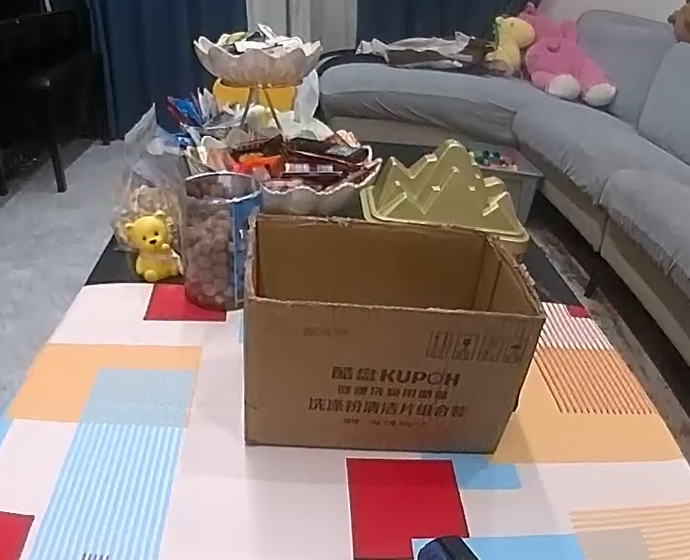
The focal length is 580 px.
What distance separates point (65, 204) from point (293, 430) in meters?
1.869

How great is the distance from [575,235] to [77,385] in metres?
1.881

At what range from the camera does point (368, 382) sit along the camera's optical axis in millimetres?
446

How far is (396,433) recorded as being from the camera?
0.481 metres

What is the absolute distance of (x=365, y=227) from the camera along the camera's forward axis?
0.539m

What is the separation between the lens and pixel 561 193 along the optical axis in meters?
1.816

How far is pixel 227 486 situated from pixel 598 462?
0.357 metres

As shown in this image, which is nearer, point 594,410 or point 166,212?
point 594,410

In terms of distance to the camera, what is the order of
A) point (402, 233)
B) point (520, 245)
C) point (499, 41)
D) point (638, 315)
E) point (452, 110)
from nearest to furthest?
point (402, 233), point (520, 245), point (638, 315), point (452, 110), point (499, 41)

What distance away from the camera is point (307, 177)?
0.778 meters

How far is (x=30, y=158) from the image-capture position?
7.806 ft

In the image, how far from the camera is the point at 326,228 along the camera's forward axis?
0.537m

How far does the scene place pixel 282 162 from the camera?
2.557 ft

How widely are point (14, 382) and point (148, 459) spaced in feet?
2.764

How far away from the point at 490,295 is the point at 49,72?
209.4 cm

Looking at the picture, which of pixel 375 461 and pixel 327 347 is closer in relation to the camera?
pixel 327 347

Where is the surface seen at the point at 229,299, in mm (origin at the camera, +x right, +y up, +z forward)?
(-133, -23, 657)

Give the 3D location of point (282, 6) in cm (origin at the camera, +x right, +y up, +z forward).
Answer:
(-22.3, 134.6, 260.6)

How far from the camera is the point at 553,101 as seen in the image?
7.232ft

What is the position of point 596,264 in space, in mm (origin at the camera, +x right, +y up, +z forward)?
(772, 73, 1641)

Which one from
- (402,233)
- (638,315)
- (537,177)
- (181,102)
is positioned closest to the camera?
(402,233)

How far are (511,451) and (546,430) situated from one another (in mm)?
57

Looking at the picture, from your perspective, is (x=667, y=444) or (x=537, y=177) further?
(x=537, y=177)
